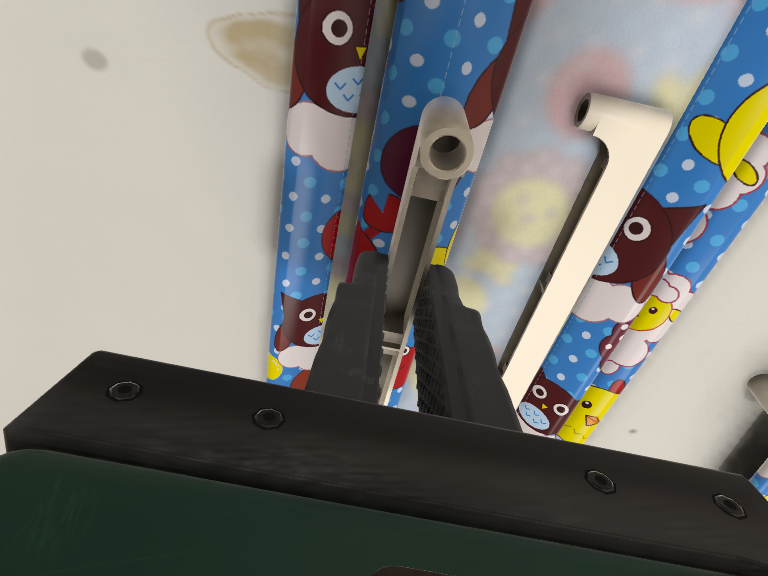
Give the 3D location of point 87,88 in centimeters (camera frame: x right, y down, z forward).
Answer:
(-14.0, -9.4, 21.9)

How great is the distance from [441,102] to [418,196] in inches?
1.20

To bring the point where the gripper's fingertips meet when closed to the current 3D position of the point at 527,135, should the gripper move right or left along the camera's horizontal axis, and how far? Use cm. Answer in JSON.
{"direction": "right", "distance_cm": 6.0}

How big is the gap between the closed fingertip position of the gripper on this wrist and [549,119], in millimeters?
105

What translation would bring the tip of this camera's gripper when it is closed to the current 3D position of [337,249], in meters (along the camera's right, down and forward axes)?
(-0.033, -0.021, 0.072)

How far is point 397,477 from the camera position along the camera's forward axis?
0.204ft

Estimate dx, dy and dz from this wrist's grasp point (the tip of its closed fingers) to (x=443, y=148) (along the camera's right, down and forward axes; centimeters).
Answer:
(1.2, -4.2, -4.3)

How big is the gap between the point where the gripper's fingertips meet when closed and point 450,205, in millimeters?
59

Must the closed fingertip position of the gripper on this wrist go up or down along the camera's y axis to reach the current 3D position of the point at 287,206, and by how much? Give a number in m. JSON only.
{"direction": "up", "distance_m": 0.040}

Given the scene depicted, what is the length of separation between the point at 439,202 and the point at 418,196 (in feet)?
0.035

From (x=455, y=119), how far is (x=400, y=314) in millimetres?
95

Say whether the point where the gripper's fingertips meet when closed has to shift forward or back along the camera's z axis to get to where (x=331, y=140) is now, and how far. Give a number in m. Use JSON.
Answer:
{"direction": "forward", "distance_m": 0.031}

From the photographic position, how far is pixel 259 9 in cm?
19.5

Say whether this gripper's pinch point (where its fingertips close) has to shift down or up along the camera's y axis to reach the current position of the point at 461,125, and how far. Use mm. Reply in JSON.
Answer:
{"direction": "up", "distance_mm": 44}

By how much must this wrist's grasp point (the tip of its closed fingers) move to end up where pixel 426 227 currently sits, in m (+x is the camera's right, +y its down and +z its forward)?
(0.010, -0.022, -0.008)

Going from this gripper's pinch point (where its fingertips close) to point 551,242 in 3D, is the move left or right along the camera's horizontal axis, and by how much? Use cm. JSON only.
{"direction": "right", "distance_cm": 8.2}

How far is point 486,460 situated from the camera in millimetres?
69

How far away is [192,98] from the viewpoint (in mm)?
218

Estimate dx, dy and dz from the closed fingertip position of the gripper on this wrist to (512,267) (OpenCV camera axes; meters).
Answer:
(0.064, -0.010, 0.071)

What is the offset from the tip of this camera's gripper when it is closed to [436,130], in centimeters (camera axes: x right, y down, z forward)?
(0.7, -4.1, -6.2)
